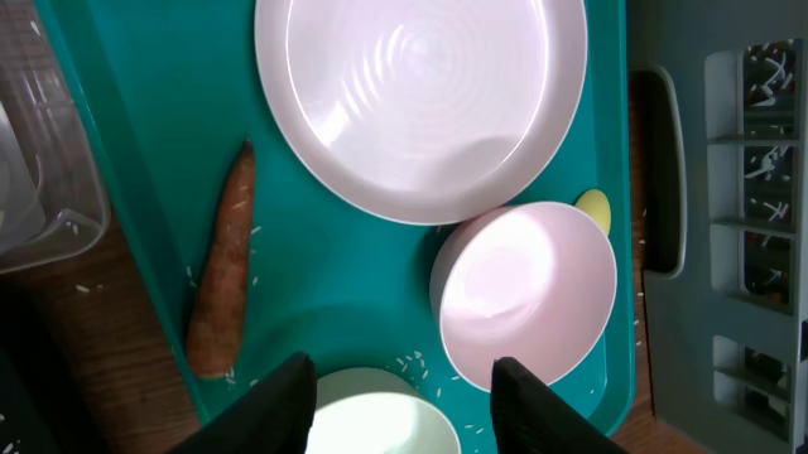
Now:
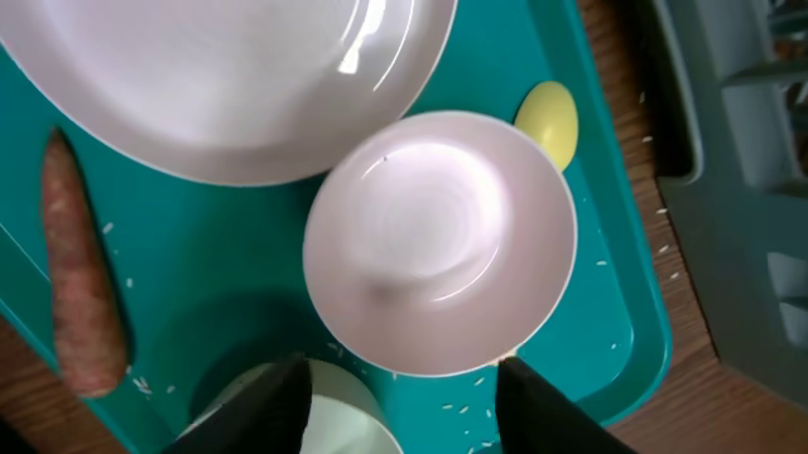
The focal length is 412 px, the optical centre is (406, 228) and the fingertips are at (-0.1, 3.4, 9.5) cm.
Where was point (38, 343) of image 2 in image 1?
[168, 323]
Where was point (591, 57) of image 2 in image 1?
[628, 178]
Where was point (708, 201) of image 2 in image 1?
[679, 293]
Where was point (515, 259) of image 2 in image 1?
[554, 313]
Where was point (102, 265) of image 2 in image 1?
[246, 262]
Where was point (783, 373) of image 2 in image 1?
[703, 424]
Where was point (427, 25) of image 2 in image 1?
[538, 135]
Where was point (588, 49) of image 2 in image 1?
[628, 173]
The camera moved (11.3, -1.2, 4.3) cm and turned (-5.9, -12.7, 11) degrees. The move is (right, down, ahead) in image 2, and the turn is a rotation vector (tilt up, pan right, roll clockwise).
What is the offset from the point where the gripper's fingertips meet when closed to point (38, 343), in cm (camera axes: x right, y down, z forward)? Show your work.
Match in image 1: (168, 323)
Lens distortion: small
Corrected for the turn = (168, 323) rotated by (5.9, 12.7, -11) degrees = (296, 303)
Parallax in x = 296 − 38 = 258 px
Pixels from centre = 296 − 406 = -110 px
Depth = (focal length × move right − pixels from centre × move ahead) ÷ parallax = (412 × 11.3 − (-110) × 4.3) ÷ 258 = (4655.6 − (-473)) ÷ 258 = 5128.6 ÷ 258 = 19.9 cm
Right of the camera ≈ -18.0 cm
Down from the camera ≈ 5.7 cm
From the fingertips = (right, down, depth) − fingertips = (-18.0, 5.7, 19.9) − (-0.1, 3.4, 9.5) = (-17.9, 2.3, 10.4) cm
Between the fingers? no
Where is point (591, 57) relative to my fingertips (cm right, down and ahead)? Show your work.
Match in image 1: (628, 178)
Lens distortion: small
Corrected for the turn = (628, 178) rotated by (5.9, 12.7, -11) degrees = (750, 62)
Parallax in x = 750 − 591 = 159 px
Pixels from centre = 750 − 406 = 344 px
Depth = (focal length × move right − pixels from centre × move ahead) ÷ parallax = (412 × 11.3 − 344 × 4.3) ÷ 159 = (4655.6 − 1479.2) ÷ 159 = 3176.4 ÷ 159 = 20.0 cm
Right of the camera ≈ 9.1 cm
Down from the camera ≈ -8.4 cm
From the fingertips = (right, down, depth) − fingertips = (9.1, -8.4, 20.0) − (-0.1, 3.4, 9.5) = (9.2, -11.8, 10.5) cm
Between the fingers? no
